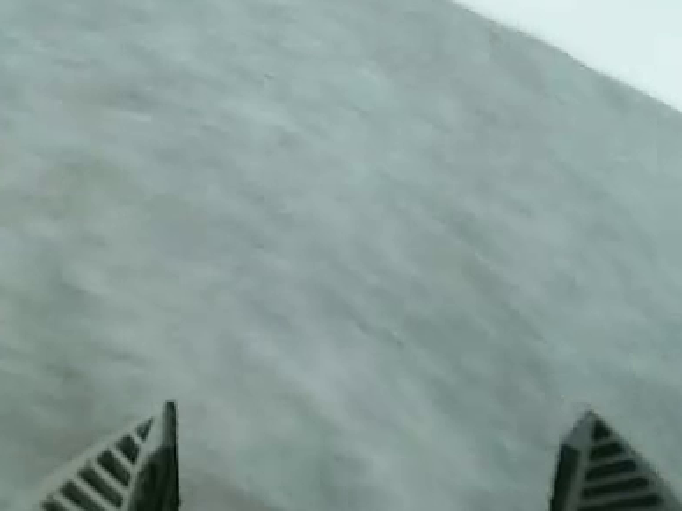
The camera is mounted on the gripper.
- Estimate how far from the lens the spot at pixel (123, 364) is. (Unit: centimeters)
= 20.3
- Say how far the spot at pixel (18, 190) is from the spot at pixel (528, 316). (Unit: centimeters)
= 19.7
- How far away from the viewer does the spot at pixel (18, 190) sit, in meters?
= 0.219
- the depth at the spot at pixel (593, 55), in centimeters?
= 52.9
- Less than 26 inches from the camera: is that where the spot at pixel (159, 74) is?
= yep
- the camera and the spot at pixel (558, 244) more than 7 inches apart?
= yep
